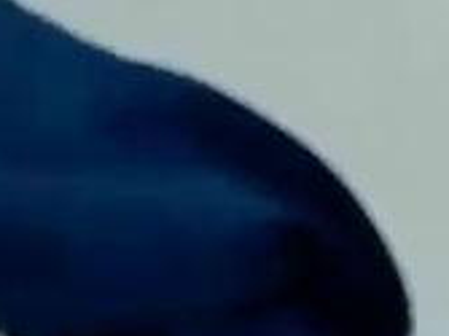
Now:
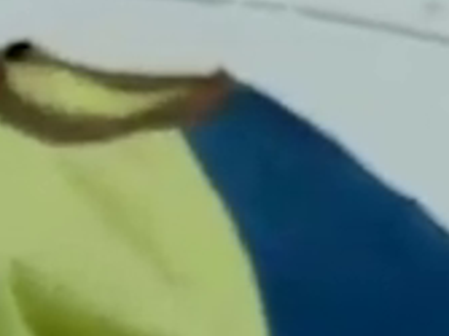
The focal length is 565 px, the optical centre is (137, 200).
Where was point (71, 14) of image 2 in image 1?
out of view
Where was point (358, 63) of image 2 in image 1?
out of view
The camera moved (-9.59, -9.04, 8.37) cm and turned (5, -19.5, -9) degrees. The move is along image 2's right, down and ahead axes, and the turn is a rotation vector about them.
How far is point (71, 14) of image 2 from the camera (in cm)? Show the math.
Same point in image 1: out of view, so can't triangulate
Depth by eye ≈ 36.3 cm
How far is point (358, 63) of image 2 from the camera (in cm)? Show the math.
Same point in image 1: out of view, so can't triangulate
Depth by eye ≈ 27.9 cm
